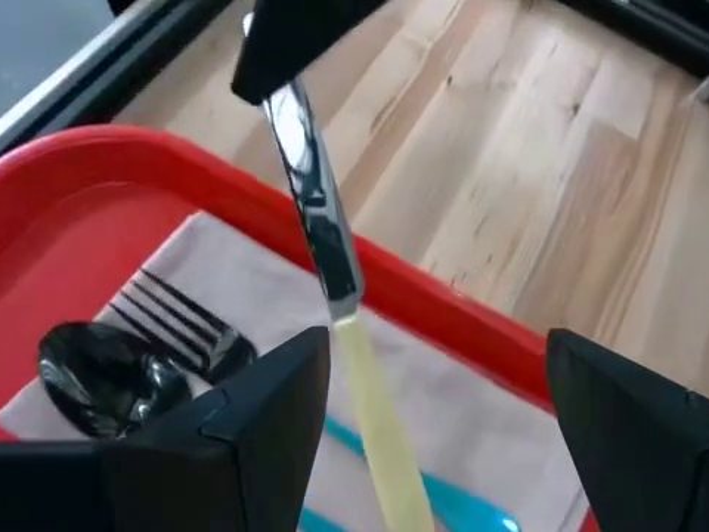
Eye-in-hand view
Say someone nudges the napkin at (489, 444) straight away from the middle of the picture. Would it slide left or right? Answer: Right.
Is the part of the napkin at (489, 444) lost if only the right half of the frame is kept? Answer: No.
